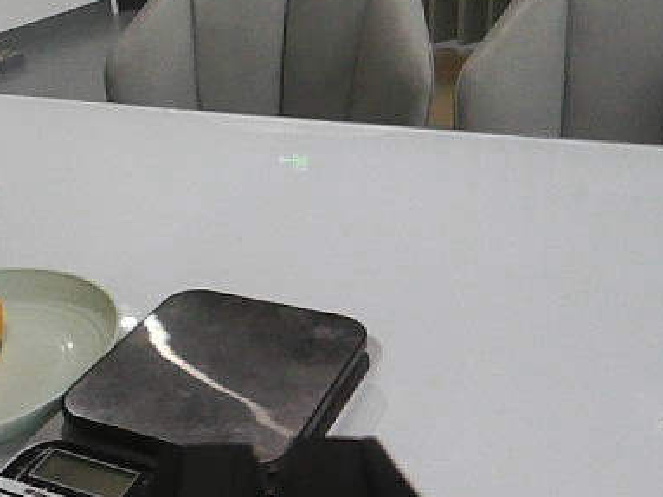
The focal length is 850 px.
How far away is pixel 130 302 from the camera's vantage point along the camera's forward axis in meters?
0.617

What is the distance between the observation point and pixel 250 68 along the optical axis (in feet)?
4.278

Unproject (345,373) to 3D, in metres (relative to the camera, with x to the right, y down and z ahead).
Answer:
(0.008, 0.069, 0.470)

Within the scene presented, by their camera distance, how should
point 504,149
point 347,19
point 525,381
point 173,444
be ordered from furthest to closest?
point 347,19 → point 504,149 → point 525,381 → point 173,444

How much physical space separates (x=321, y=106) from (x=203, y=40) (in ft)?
0.681

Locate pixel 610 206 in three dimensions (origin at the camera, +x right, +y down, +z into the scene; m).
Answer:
(0.231, -0.034, 0.742)

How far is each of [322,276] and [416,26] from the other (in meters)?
0.604

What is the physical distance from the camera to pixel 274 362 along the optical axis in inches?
18.73

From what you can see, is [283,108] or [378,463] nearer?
[378,463]

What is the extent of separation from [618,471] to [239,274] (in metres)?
0.311

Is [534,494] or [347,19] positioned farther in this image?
[347,19]

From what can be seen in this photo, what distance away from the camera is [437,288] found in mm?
628

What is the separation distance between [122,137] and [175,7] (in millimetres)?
389

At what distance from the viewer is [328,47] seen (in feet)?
4.108

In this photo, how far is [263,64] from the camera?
1.305 metres

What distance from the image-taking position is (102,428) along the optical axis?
0.430 m

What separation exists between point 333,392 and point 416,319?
14.8cm

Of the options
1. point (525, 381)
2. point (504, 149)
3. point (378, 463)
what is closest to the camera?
point (378, 463)

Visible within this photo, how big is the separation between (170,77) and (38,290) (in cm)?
74.0

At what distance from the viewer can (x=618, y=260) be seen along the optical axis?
2.154ft

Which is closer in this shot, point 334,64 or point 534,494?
point 534,494

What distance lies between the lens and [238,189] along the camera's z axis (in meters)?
0.804

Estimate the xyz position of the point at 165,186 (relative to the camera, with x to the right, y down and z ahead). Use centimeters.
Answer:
(-16.1, -6.1, 82.0)
